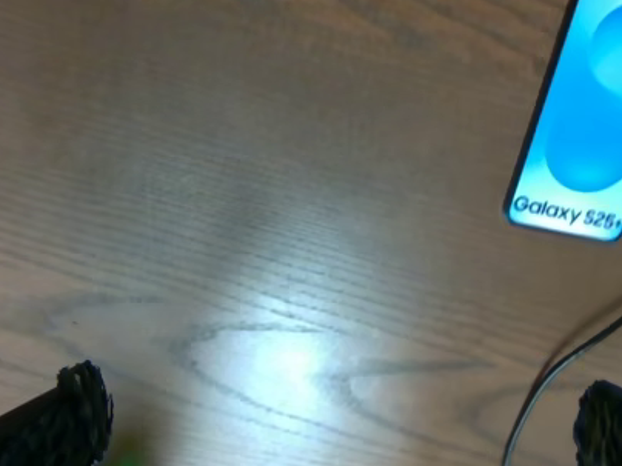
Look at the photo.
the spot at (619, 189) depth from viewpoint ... 280 mm
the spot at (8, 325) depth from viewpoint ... 333 mm
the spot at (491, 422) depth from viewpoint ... 351 mm
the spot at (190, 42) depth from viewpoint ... 269 mm
